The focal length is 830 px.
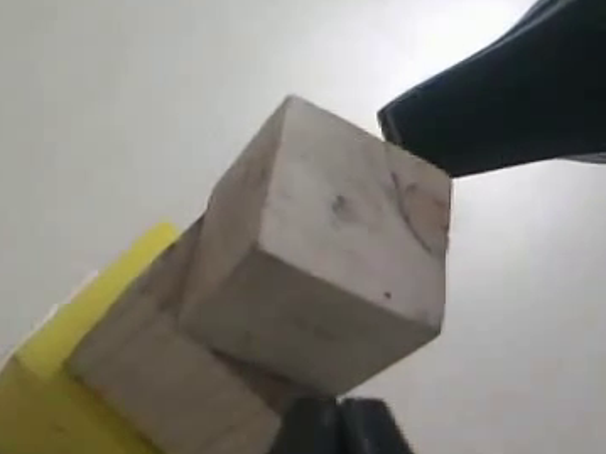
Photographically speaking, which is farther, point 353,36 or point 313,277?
point 353,36

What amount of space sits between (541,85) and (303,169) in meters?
0.084

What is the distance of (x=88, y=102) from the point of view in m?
0.414

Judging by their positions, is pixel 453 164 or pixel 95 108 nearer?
pixel 453 164

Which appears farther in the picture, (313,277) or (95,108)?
(95,108)

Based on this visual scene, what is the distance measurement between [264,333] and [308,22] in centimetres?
39.3

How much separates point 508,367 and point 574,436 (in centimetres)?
5.5

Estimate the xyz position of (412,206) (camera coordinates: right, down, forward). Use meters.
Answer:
(0.022, -0.004, 0.162)

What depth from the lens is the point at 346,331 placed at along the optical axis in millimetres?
154

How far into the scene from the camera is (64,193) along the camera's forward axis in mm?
385

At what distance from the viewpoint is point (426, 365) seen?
443 mm

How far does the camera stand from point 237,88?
0.468 m

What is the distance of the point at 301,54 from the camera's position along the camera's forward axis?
50.7 centimetres

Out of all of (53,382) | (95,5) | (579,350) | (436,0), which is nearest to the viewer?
(53,382)

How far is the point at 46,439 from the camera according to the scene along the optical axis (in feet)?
0.718

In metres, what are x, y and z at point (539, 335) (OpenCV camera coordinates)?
(0.143, 0.066, 0.498)

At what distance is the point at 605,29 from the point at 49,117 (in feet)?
0.913

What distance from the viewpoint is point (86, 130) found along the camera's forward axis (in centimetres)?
40.6

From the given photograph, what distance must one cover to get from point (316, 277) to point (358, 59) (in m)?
0.407

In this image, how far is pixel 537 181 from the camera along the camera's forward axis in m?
0.569

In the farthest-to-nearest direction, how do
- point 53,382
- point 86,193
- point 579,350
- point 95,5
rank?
1. point 579,350
2. point 95,5
3. point 86,193
4. point 53,382

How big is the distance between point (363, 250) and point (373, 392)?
28.0cm

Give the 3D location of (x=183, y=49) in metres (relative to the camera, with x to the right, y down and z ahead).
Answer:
(-0.065, -0.097, 0.461)
